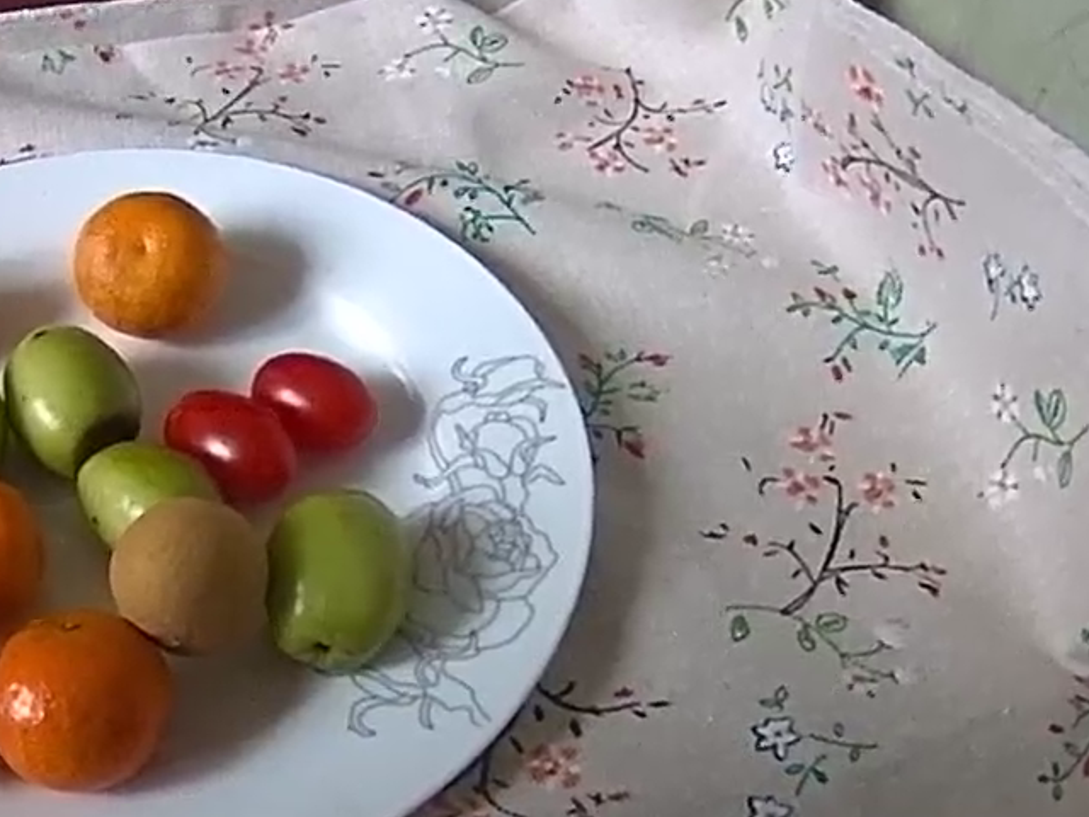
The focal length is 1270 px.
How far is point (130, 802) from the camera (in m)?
0.212
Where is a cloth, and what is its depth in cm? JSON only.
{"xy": [1003, 596], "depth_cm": 26.3}
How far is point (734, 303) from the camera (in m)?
0.309
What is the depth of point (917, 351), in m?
0.301
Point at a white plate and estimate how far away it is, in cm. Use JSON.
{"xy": [285, 766], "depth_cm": 21.9}
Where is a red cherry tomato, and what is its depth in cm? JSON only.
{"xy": [313, 397], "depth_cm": 25.9}
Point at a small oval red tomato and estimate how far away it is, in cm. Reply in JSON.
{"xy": [247, 451], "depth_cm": 24.9}
